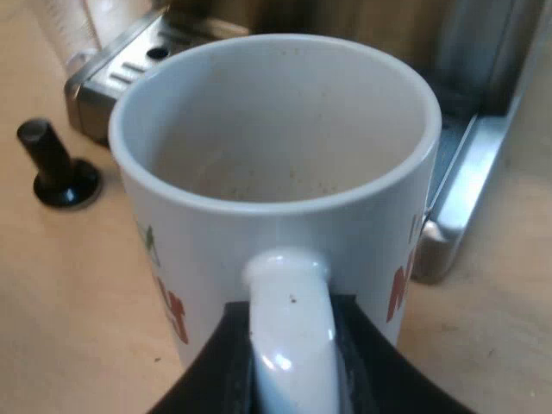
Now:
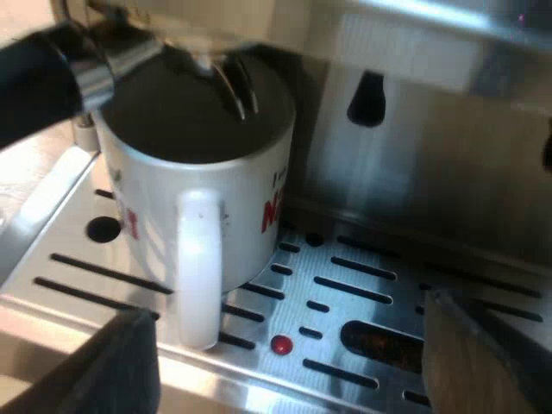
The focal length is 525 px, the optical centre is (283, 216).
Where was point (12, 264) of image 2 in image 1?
[100, 70]
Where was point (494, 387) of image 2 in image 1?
on the gripper
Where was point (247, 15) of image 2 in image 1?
out of view
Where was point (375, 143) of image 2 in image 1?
out of view
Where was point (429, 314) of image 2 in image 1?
on the gripper
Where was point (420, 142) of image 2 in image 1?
out of view
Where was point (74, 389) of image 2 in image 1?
on the gripper
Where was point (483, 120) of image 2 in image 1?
out of view
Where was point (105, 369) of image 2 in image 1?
on the gripper
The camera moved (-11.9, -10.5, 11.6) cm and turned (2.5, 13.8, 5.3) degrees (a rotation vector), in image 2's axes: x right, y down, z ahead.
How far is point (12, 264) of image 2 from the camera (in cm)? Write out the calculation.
In image 1: (100, 70)
Lens distortion: small
Corrected for the turn = (100, 70) rotated by (-2.5, -13.8, -5.3) degrees = (-69, 103)
Disparity in y = 103 - 264 = -161 px
Pixels from centre = 103 - 216 = -113 px
Depth = (focal length · move down - pixels from centre · move ahead) / disparity = (525 · (-10.5) - (-113) · 11.6) / (-161) = (-5512.5 - (-1310.8)) / (-161) = -4201.7 / (-161) = 26.1 cm
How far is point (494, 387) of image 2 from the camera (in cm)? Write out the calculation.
In image 1: it moves with the camera, so can't triangulate
Depth by eye ≈ 8.3 cm
